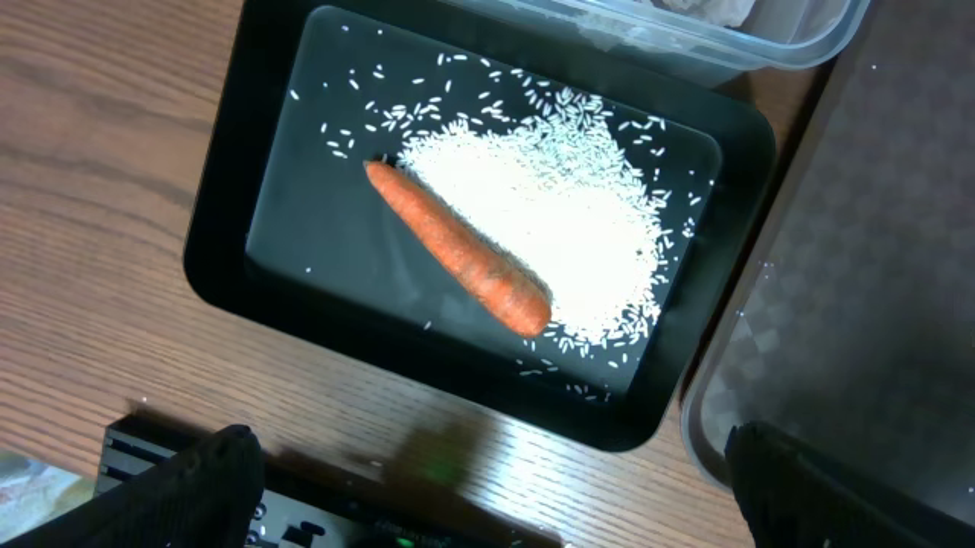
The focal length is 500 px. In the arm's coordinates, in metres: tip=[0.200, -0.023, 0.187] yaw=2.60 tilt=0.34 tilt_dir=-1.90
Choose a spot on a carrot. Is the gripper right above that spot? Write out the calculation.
Carrot: pixel (506, 291)
Where the gripper would land: (512, 298)
Gap right in the image ≈ -0.004 m
Gap up in the image ≈ 0.003 m
Image right, in the arm's axes = (cos(yaw), sin(yaw)) = (cos(2.60), sin(2.60)) = (-0.857, 0.516)
Image up, in the arm's axes = (-sin(yaw), cos(yaw)) = (-0.516, -0.857)
Move = gap right * image right + gap up * image up = -0.004 * (-0.857, 0.516) + 0.003 * (-0.516, -0.857) = (0.002, -0.005) m
Goal = tip + move = (0.200, -0.023) + (0.002, -0.005) = (0.202, -0.028) m
Length of the move = sqrt(0.002^2 + (-0.005)^2) = 0.005 m
Lined up (within 0.02 m)? 0.005 < 0.02, so yes
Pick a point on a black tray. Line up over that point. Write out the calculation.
Black tray: pixel (293, 250)
Where the gripper would land: (512, 298)
Gap right in the image ≈ -0.135 m
Gap up in the image ≈ 0.021 m
Image right, in the arm's axes = (cos(yaw), sin(yaw)) = (cos(2.60), sin(2.60)) = (-0.857, 0.516)
Image up, in the arm's axes = (-sin(yaw), cos(yaw)) = (-0.516, -0.857)
Move = gap right * image right + gap up * image up = -0.135 * (-0.857, 0.516) + 0.021 * (-0.516, -0.857) = (0.105, -0.088) m
Goal = tip + move = (0.200, -0.023) + (0.105, -0.088) = (0.305, -0.111) m
Length of the move = sqrt(0.105^2 + (-0.088)^2) = 0.137 m
Lined up before moving (within 0.02 m)? 0.137 >= 0.02, so no
